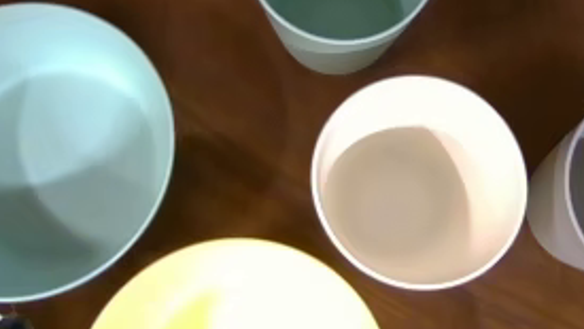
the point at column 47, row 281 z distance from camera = 30.4 centimetres
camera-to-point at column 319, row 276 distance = 27.9 centimetres
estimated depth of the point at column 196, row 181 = 33.3 centimetres
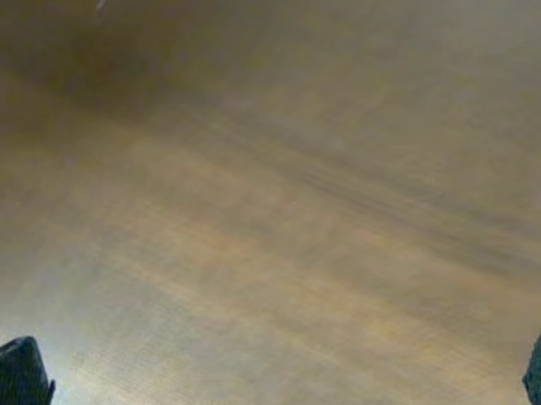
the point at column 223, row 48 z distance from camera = 42.7 centimetres
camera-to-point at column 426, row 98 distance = 39.1 centimetres
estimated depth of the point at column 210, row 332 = 34.4 centimetres
